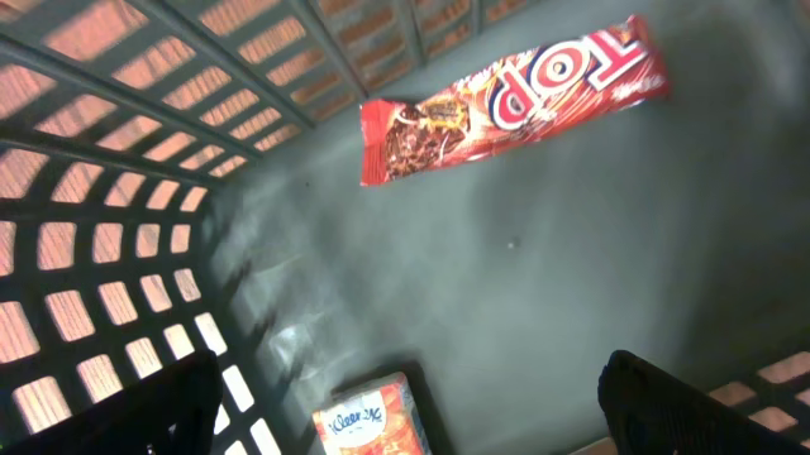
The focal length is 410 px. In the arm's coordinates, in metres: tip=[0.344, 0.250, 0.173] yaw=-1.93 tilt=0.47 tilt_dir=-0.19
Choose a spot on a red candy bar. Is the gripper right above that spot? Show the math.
Red candy bar: at (508, 103)
Where the gripper would land: (427, 284)
Error right in the image ~ 0.045 m
Error up in the image ~ 0.103 m
Image right, in the arm's axes = (cos(yaw), sin(yaw)) = (cos(-1.93), sin(-1.93)) = (-0.352, -0.936)
Image up, in the arm's axes = (-sin(yaw), cos(yaw)) = (0.936, -0.352)
Move = error right * image right + error up * image up = 0.045 * (-0.352, -0.936) + 0.103 * (0.936, -0.352) = (0.081, -0.078) m
Goal = tip + move = (0.344, 0.250) + (0.081, -0.078) = (0.425, 0.172) m
Distance to move = sqrt(0.081**2 + (-0.078)**2) = 0.112 m
Lined up (within 0.02 m)? 0.112 >= 0.02, so no
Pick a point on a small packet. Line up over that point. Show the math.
Small packet: at (367, 424)
Where the gripper would land: (427, 284)
Error right in the image ~ -0.031 m
Error up in the image ~ -0.075 m
Image right, in the arm's axes = (cos(yaw), sin(yaw)) = (cos(-1.93), sin(-1.93)) = (-0.352, -0.936)
Image up, in the arm's axes = (-sin(yaw), cos(yaw)) = (0.936, -0.352)
Move = error right * image right + error up * image up = -0.031 * (-0.352, -0.936) + (-0.075) * (0.936, -0.352) = (-0.059, 0.055) m
Goal = tip + move = (0.344, 0.250) + (-0.059, 0.055) = (0.285, 0.305) m
Distance to move = sqrt((-0.059)**2 + 0.055**2) = 0.081 m
Lined up before moving (within 0.02 m)? 0.081 >= 0.02, so no
